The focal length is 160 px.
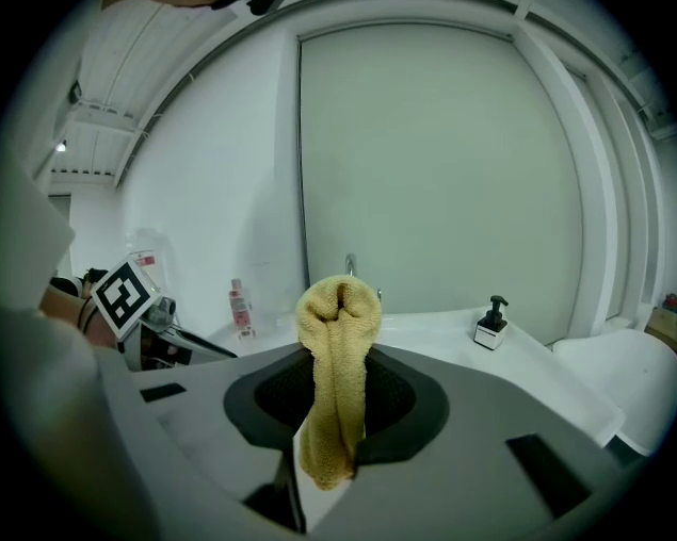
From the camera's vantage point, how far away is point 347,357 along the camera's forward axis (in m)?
0.079

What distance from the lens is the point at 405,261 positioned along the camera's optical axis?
0.611 m

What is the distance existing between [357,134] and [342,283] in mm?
758

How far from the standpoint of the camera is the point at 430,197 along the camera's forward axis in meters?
0.545

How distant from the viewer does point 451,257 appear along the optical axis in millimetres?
563

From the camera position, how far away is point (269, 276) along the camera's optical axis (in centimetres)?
58.2

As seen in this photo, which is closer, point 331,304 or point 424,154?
point 331,304

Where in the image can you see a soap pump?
(492, 323)

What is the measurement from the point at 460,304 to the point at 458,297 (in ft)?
0.099

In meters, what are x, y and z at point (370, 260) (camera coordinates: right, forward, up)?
(0.129, 0.644, 0.041)

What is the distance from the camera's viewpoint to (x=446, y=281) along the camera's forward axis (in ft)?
1.911

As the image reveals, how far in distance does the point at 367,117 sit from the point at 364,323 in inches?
33.04

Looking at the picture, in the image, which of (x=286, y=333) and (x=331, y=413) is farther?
(x=286, y=333)

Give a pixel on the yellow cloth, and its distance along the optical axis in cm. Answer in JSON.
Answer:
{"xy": [339, 315], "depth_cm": 9.0}

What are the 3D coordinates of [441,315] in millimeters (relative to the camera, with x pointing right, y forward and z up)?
(331, 458, -147)

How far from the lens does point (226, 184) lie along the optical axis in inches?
22.91

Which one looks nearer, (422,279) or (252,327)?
(252,327)

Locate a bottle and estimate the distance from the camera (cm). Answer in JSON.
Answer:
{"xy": [241, 309], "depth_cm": 48.1}

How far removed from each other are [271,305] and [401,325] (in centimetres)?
47.9

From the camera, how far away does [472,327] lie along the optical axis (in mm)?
424
